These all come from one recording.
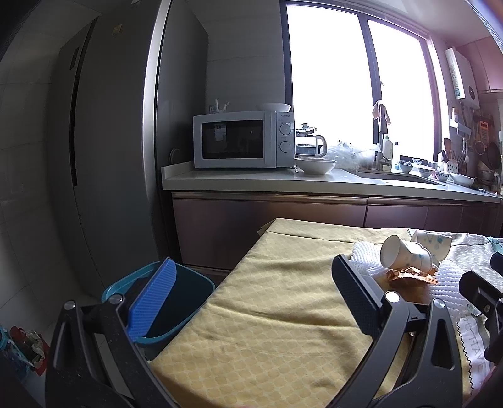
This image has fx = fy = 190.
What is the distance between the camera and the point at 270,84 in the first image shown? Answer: approx. 1.033 meters
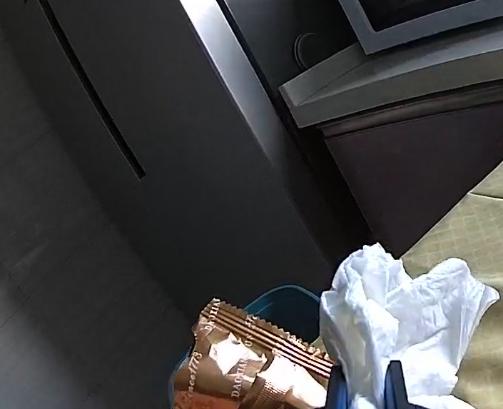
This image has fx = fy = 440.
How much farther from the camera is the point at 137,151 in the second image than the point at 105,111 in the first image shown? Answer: 0.560 meters
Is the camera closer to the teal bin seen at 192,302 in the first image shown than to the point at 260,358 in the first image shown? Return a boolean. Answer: false
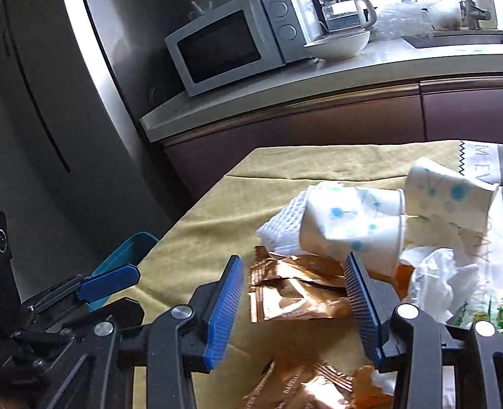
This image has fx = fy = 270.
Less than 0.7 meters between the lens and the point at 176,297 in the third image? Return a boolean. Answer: true
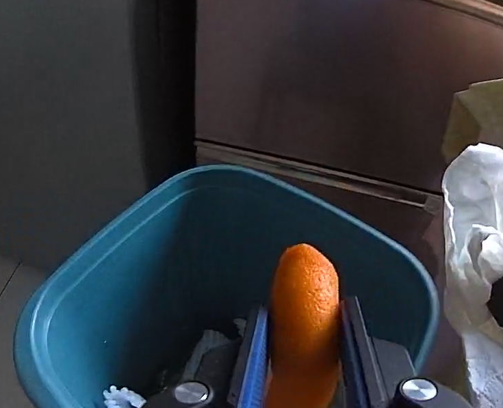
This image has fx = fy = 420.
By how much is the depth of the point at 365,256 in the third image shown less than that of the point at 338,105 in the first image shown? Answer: 0.962 meters
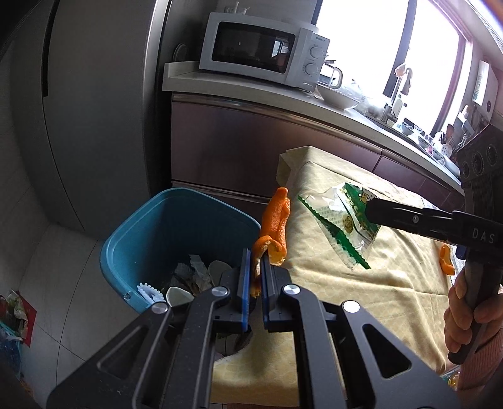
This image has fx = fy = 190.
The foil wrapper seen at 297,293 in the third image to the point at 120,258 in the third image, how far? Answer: approx. 0.512 meters
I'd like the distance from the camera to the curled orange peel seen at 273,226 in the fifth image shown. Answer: approx. 0.122 meters
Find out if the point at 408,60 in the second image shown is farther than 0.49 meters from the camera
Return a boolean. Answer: true
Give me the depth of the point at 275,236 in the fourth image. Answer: approx. 0.288 meters
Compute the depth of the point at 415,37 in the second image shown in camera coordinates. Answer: approx. 0.746 meters
